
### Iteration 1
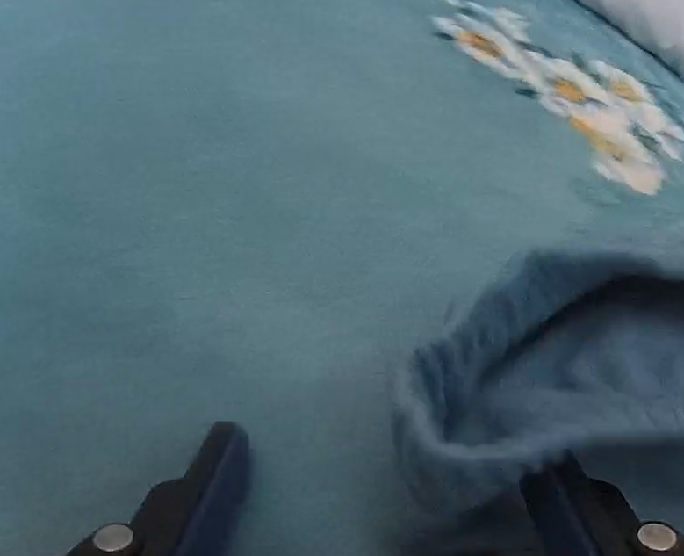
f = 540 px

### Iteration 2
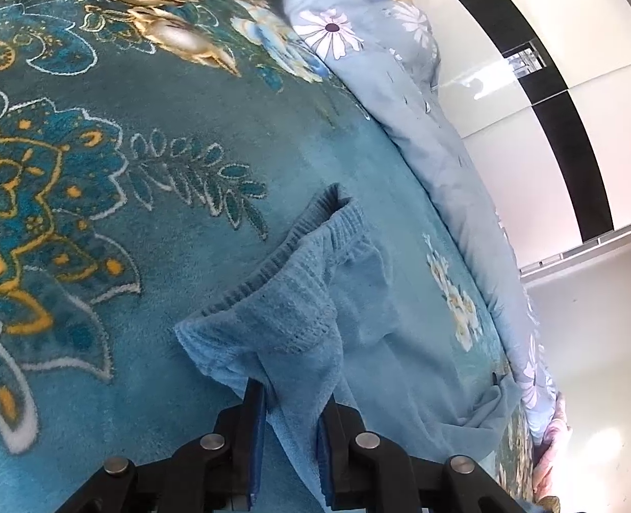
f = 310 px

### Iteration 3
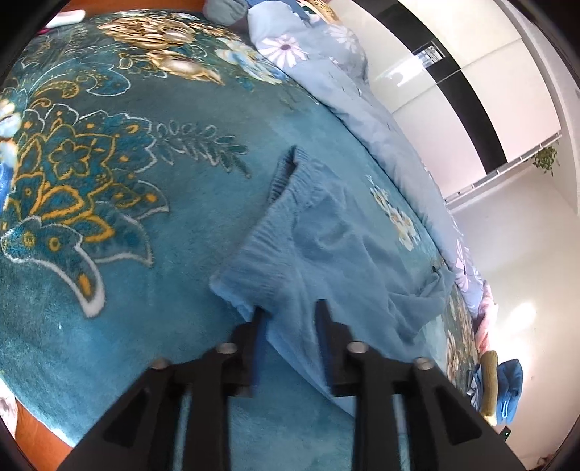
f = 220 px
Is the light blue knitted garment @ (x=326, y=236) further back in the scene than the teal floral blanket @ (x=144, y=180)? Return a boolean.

true

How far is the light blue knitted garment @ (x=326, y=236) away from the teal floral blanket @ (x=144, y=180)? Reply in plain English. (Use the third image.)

Close to 15.6 cm.

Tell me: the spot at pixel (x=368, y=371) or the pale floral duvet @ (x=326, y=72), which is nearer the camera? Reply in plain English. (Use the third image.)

It's the spot at pixel (x=368, y=371).

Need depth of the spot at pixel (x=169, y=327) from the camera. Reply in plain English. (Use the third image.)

10.6 cm, roughly.

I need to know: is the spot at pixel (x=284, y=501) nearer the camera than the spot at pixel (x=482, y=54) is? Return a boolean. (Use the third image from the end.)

true

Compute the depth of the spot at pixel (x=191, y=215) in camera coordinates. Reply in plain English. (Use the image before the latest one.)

Close to 15.5 cm.

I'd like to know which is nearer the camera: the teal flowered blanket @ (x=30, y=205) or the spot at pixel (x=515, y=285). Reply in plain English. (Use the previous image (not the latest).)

The teal flowered blanket @ (x=30, y=205), it seems.

